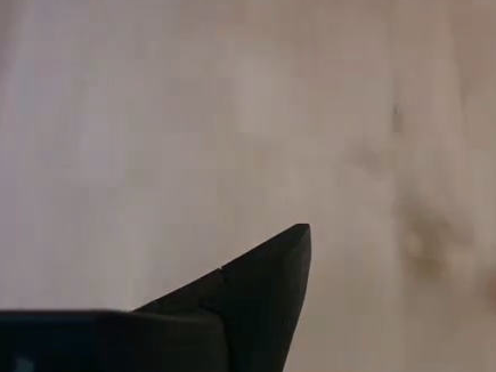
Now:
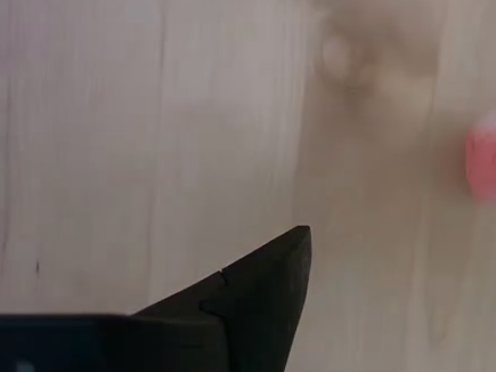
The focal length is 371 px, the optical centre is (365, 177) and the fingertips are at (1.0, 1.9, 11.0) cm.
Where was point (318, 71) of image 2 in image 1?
[406, 253]
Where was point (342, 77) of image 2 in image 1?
[419, 254]
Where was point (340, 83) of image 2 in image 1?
[419, 258]
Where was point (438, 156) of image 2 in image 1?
[485, 296]
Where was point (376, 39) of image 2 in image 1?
[436, 231]
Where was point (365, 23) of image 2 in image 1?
[426, 221]
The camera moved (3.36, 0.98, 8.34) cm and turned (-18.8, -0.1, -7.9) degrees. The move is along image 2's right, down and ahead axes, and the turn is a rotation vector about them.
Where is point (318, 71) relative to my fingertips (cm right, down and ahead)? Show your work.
Same point in image 1: (406, 253)
Lens distortion: small
Without the rotation = (406, 253) rotated by (18.8, 0.1, 7.9) degrees = (404, 135)
Shift in x = 404 − 318 = 86 px
Pixels from centre = 404 − 365 = 39 px
Depth = (focal length × move right − pixels from centre × move ahead) ÷ shift = (371 × 3.36 − 39 × 8.34) ÷ 86 = (1246.56 − 325.26) ÷ 86 = 921.3 ÷ 86 = 10.7 cm
Right of the camera = (x − centre x) × depth ÷ focal length = (318 − 365) × 10.7 ÷ 371 = -1.4 cm
Down from the camera = (y − centre y) × depth ÷ focal length = (71 − 177) × 10.7 ÷ 371 = -3.1 cm
Offset = (right, down, depth) − fingertips = (-1.4, -3.1, 10.7) − (1.0, 1.9, 11.0) = (-2.4, -5.0, -0.3) cm
Would closing now pinch that exact spot? no
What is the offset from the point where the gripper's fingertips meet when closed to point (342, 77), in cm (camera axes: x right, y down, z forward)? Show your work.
Same point in image 1: (419, 254)
Lens distortion: small
Without the rotation = (419, 254) rotated by (18.8, 0.1, 7.9) degrees = (416, 138)
Shift in x = 416 − 342 = 74 px
Pixels from centre = 416 − 365 = 51 px
Depth = (focal length × move right − pixels from centre × move ahead) ÷ shift = (371 × 3.36 − 51 × 8.34) ÷ 74 = (1246.56 − 425.34) ÷ 74 = 821.22 ÷ 74 = 11.1 cm
Right of the camera = (x − centre x) × depth ÷ focal length = (342 − 365) × 11.1 ÷ 371 = -0.7 cm
Down from the camera = (y − centre y) × depth ÷ focal length = (77 − 177) × 11.1 ÷ 371 = -3.0 cm
Offset = (right, down, depth) − fingertips = (-0.7, -3.0, 11.1) − (1.0, 1.9, 11.0) = (-1.7, -4.9, 0.1) cm
Would closing now pinch that exact spot? no
